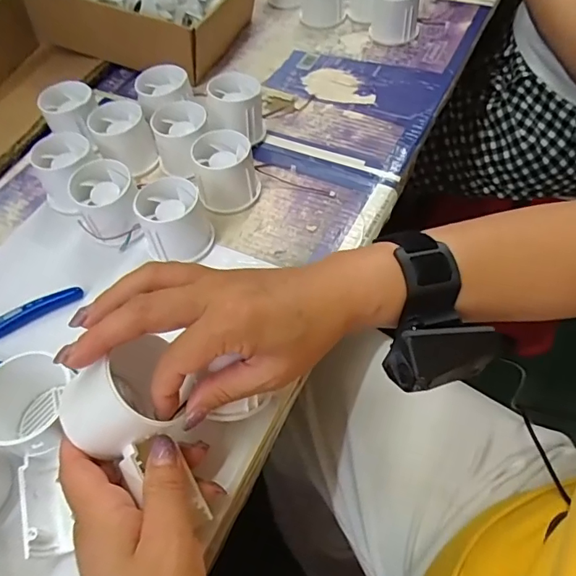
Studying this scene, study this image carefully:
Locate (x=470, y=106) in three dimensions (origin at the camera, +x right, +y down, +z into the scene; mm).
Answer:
(269, -269, 725)

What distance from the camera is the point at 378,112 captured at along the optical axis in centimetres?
50.6

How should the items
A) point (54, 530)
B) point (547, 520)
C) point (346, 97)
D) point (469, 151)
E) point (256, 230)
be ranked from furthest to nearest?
1. point (469, 151)
2. point (346, 97)
3. point (256, 230)
4. point (547, 520)
5. point (54, 530)

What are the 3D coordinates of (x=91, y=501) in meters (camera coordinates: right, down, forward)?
(-0.100, 0.108, 0.248)

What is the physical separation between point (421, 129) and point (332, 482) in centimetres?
35.8

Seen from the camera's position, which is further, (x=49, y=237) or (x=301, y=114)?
(x=301, y=114)

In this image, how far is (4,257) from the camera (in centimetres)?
42.8

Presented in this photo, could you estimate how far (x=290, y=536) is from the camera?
681 millimetres

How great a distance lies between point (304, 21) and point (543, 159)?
0.38 meters

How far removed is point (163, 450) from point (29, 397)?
0.442 ft

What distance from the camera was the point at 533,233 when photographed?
1.006 feet

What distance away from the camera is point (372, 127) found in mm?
492

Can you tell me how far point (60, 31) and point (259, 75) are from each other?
0.23m

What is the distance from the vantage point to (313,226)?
42.5cm

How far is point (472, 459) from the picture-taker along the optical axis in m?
0.41

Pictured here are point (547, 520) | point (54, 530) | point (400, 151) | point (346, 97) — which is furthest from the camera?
point (346, 97)

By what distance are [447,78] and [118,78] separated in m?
0.38

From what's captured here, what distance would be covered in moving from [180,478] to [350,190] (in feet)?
0.94

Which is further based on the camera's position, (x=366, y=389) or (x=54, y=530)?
(x=366, y=389)

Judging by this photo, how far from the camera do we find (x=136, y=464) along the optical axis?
0.878 ft

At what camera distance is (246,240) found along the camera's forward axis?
0.42 metres

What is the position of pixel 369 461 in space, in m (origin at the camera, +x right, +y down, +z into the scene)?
(0.075, 0.159, 0.448)

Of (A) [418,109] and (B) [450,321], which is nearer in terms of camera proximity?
(B) [450,321]
